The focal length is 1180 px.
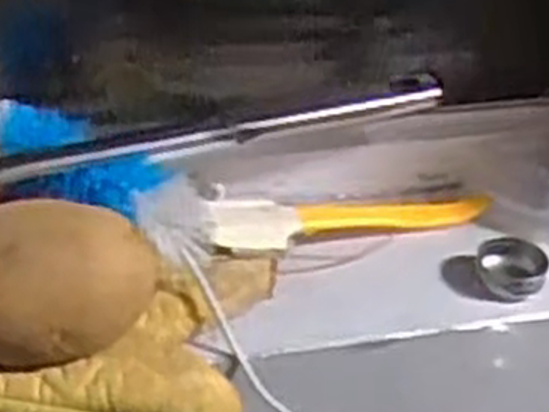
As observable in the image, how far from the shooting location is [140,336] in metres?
0.542

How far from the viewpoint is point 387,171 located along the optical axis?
26.45 inches

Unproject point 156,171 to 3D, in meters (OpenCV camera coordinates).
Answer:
(-0.056, -0.016, 0.562)

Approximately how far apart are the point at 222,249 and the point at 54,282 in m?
0.110

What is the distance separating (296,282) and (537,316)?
0.413 feet

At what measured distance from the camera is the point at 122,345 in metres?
0.539

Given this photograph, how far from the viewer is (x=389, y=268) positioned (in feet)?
2.053

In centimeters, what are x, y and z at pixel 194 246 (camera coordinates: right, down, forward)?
(-3.9, 1.9, 56.8)

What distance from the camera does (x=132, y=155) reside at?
55.9 centimetres

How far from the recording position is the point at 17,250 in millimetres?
497

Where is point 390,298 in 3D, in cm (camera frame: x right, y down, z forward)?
(5.9, 4.7, 60.6)

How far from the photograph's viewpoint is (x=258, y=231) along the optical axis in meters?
0.601

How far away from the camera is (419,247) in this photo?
0.640 metres

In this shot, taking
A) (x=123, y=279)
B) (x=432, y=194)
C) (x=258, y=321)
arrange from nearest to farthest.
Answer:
(x=123, y=279) → (x=258, y=321) → (x=432, y=194)

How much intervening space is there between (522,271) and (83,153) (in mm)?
236

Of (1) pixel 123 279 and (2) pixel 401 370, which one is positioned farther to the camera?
(2) pixel 401 370

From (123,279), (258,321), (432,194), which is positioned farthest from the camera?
(432,194)

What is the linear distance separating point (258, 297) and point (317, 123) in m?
0.094

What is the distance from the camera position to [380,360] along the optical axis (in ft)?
1.943

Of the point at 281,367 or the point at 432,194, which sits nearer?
the point at 281,367

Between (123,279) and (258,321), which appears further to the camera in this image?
(258,321)

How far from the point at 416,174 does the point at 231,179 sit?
0.107 meters

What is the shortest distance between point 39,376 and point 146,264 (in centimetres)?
6.8
